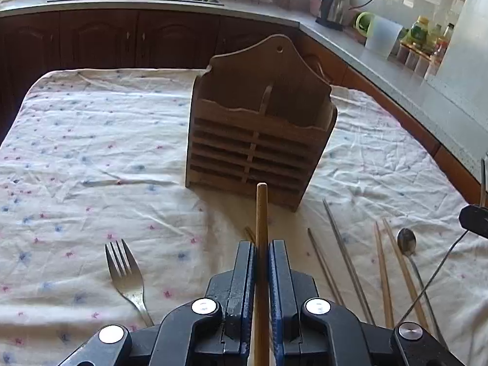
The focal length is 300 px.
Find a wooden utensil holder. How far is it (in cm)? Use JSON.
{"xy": [261, 140], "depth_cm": 32.0}
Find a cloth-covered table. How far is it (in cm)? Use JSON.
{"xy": [77, 155], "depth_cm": 35.9}
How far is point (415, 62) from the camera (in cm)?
106.9
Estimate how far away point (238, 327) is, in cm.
6.9
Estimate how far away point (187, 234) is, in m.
0.31
